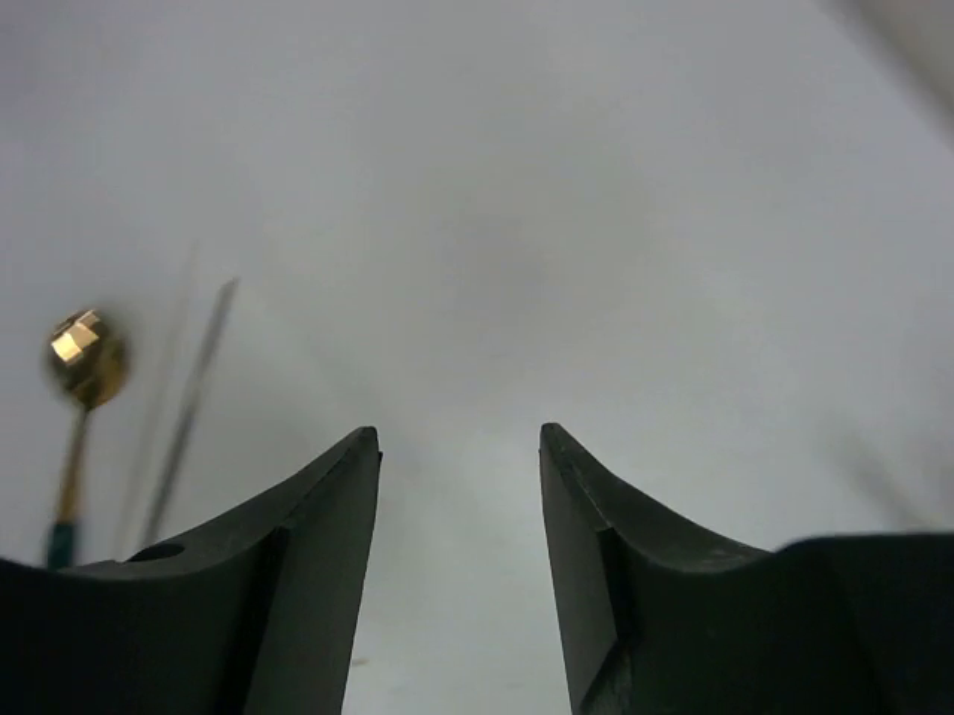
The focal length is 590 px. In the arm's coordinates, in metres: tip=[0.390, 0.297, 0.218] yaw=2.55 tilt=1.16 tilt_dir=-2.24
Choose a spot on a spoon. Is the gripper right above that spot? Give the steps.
Spoon: pixel (87, 353)
Where the gripper would land: (420, 487)
Gap right in the picture ~ -0.175 m
Gap up in the picture ~ 0.069 m
Picture right, in the arm's axes = (cos(yaw), sin(yaw)) = (cos(2.55), sin(2.55)) = (-0.830, 0.558)
Picture up, in the arm's axes = (-sin(yaw), cos(yaw)) = (-0.558, -0.830)
Move = gap right * picture right + gap up * picture up = -0.175 * (-0.830, 0.558) + 0.069 * (-0.558, -0.830) = (0.107, -0.155) m
Goal = tip + move = (0.390, 0.297) + (0.107, -0.155) = (0.497, 0.142) m
Length of the move = sqrt(0.107**2 + (-0.155)**2) = 0.188 m
Lined up (within 0.02 m)? 0.188 >= 0.02, so no
